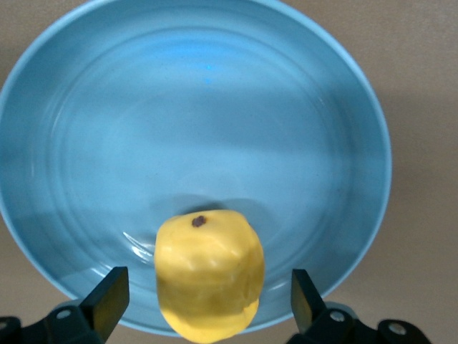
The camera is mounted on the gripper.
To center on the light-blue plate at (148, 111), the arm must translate left.
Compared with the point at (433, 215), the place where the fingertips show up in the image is lower.
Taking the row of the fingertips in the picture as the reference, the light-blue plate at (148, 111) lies above it.
